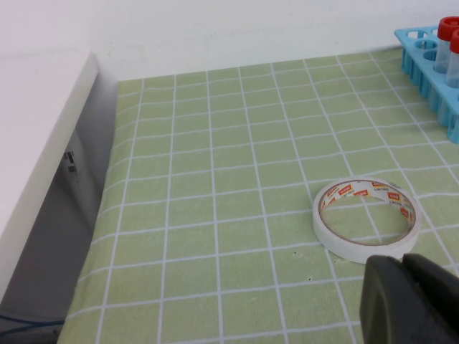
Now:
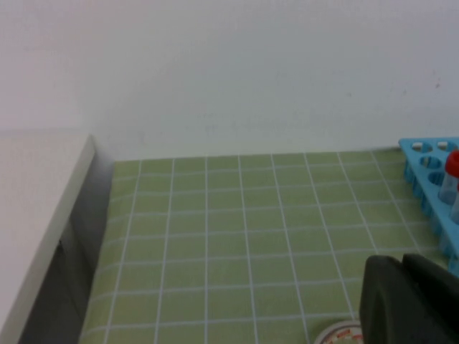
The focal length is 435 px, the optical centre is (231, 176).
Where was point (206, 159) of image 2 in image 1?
[206, 72]
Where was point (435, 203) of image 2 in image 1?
[431, 75]
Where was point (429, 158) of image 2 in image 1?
[425, 42]
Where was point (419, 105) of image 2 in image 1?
out of view
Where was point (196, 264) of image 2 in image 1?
[202, 152]
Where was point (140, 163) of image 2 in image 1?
[142, 80]
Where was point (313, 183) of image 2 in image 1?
[313, 81]
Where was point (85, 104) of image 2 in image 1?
[84, 21]
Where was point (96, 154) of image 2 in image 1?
[99, 74]
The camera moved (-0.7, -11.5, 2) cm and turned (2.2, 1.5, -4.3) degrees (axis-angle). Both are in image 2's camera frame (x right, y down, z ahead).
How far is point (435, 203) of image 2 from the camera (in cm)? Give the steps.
In image 1: (431, 75)
Lens distortion: small
Without the rotation = (431, 75) rotated by (-2.2, -1.5, 4.3) degrees = (422, 108)
Disparity in y = 108 − 203 = -95 px
Pixels from centre = 108 − 176 = -68 px
Depth = (focal length × move down − pixels from centre × move ahead) ÷ disparity = (435 × (-11.5) − (-68) × 2) ÷ (-95) = (-5002.5 − (-136)) ÷ (-95) = -4866.5 ÷ (-95) = 51.2 cm
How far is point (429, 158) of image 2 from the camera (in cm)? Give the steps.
In image 1: (425, 42)
Lens distortion: small
Without the rotation = (425, 42) rotated by (-2.2, -1.5, 4.3) degrees = (418, 76)
Disparity in y = 76 − 158 = -82 px
Pixels from centre = 76 − 176 = -100 px
Depth = (focal length × move down − pixels from centre × move ahead) ÷ disparity = (435 × (-11.5) − (-100) × 2) ÷ (-82) = (-5002.5 − (-200)) ÷ (-82) = -4802.5 ÷ (-82) = 58.6 cm
